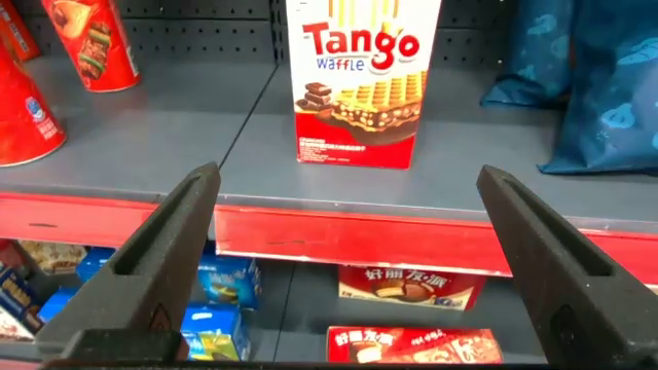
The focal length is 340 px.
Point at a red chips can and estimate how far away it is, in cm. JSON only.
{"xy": [85, 20], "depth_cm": 36.7}
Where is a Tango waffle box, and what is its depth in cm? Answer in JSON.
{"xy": [362, 40], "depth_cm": 24.8}
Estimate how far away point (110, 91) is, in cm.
42.6
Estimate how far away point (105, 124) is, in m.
0.362
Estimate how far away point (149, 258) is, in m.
0.080
